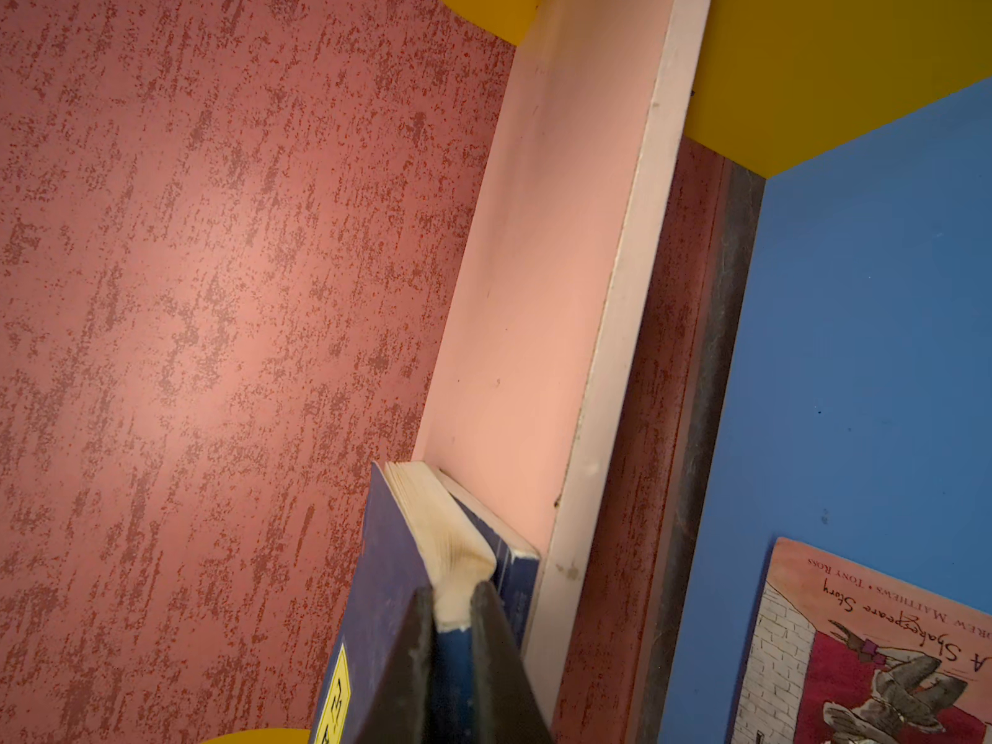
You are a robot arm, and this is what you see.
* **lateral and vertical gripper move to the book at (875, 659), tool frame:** Right 24 cm and down 15 cm.
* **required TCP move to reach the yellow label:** Left 5 cm, down 11 cm and forward 4 cm.
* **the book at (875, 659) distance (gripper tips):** 29 cm.
